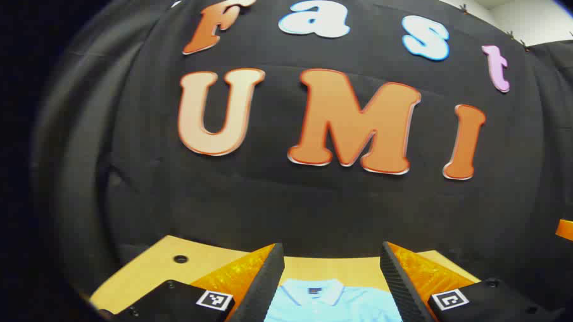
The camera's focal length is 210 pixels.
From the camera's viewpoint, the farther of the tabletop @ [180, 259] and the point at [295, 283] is the tabletop @ [180, 259].
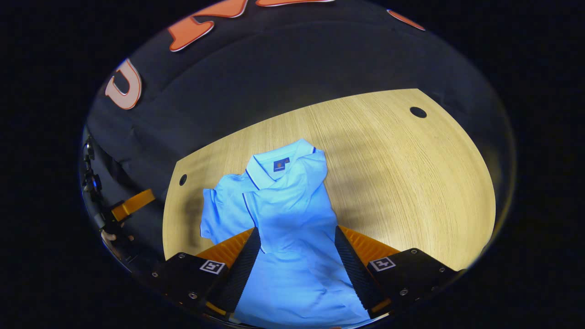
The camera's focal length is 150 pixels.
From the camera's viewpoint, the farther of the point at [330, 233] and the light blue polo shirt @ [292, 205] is the light blue polo shirt @ [292, 205].
